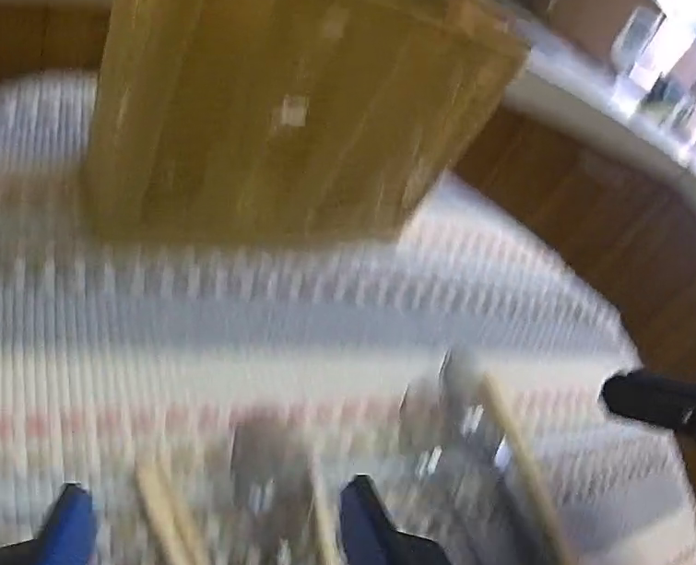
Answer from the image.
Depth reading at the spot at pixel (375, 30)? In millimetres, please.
around 205 millimeters
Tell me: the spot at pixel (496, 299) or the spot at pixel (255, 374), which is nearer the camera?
the spot at pixel (255, 374)
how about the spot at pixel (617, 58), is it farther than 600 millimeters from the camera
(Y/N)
Y
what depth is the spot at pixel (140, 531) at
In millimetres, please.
around 167 millimeters
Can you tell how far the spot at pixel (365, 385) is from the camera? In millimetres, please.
around 261 millimeters
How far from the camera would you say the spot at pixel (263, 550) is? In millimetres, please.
around 184 millimeters
